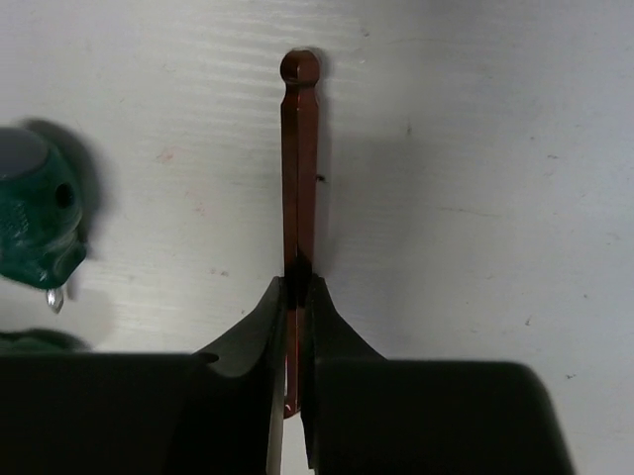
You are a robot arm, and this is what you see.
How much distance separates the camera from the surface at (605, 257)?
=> 126mm.
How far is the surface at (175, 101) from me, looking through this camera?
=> 114mm.
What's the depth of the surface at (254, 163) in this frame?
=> 123mm.
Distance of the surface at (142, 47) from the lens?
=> 106mm.
